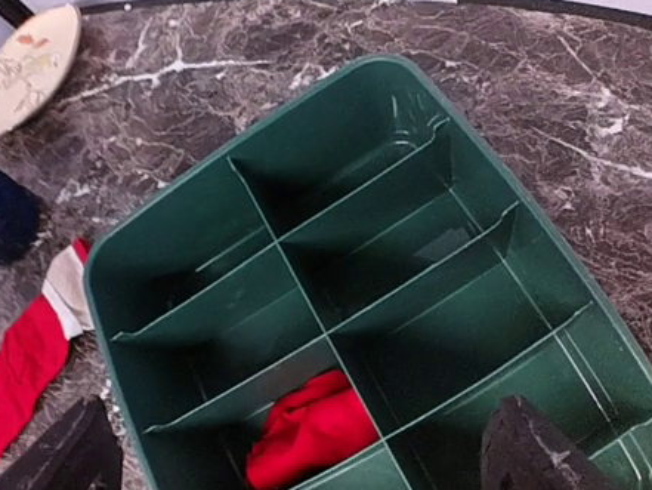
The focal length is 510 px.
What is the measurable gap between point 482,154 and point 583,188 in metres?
0.11

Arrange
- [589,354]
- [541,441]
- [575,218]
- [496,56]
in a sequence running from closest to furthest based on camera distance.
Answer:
[541,441] < [589,354] < [575,218] < [496,56]

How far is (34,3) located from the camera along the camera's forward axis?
24.00 inches

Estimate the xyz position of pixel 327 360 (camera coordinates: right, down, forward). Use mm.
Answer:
(1, 66, 284)

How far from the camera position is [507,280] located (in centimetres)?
29.2

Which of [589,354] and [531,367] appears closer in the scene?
[589,354]

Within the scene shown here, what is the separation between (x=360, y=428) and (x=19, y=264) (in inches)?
14.64

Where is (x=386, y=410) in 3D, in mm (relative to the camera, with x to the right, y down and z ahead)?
(35, 93, 274)

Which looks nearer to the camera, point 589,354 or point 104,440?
point 104,440

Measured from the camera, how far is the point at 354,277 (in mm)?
323

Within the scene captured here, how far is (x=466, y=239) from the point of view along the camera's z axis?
311mm

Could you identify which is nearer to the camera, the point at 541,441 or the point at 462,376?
the point at 541,441

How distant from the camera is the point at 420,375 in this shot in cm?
29.1

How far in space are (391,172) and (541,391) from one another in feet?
0.50

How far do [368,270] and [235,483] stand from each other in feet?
0.53

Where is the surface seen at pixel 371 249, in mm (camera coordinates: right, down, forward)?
(30, 3, 326)

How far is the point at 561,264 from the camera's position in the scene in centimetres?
21.8

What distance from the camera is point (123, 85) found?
0.47 metres

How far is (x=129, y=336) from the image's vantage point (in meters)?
0.28

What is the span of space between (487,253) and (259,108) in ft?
0.74

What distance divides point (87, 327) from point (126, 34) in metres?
0.33

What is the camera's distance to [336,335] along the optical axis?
25.3 centimetres

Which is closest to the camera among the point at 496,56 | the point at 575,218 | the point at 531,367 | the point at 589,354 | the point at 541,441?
the point at 541,441
